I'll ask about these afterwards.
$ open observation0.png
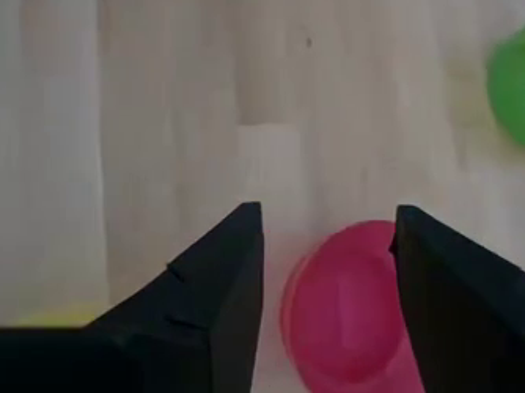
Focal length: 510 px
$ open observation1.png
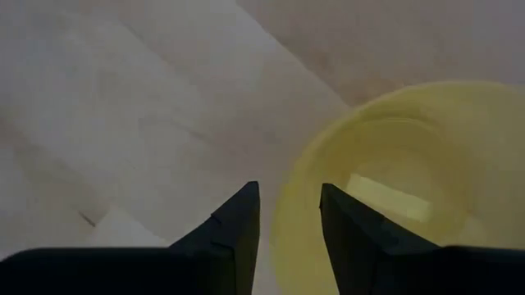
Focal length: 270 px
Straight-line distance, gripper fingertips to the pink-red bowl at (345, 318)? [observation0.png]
25.7cm
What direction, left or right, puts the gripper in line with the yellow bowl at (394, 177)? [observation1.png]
right
